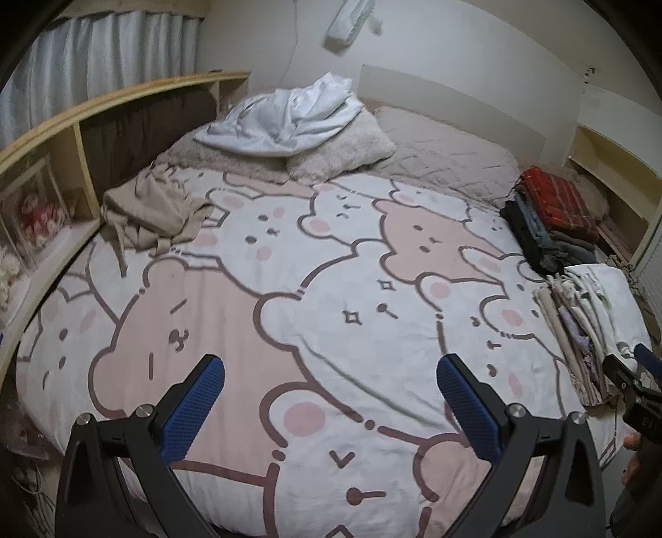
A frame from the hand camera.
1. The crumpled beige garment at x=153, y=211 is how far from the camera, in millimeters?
390 millimeters.
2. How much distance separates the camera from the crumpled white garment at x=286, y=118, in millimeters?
618 millimeters.
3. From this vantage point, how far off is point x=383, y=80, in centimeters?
92.9 centimeters.
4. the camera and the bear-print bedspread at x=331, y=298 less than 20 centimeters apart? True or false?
False.
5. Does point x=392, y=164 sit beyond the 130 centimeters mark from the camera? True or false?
False.
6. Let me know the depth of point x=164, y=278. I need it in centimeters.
35.7 centimeters.
